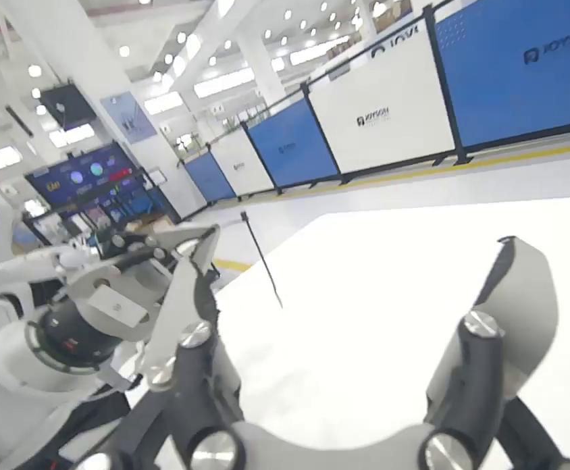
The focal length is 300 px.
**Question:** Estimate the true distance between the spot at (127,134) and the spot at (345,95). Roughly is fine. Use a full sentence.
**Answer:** Going straight from the spot at (127,134) to the spot at (345,95) covers 8 feet.

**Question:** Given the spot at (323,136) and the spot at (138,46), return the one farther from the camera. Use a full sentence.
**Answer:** In terms of distance to the camera, between the spot at (323,136) and the spot at (138,46) the larger belongs to the spot at (138,46).

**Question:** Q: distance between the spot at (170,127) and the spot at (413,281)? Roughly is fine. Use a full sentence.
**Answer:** Going straight from the spot at (170,127) to the spot at (413,281) covers 19 feet.

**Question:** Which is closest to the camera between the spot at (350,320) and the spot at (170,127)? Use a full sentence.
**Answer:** In this photo, of the spot at (350,320) and the spot at (170,127), the one closer to the camera is the spot at (350,320).

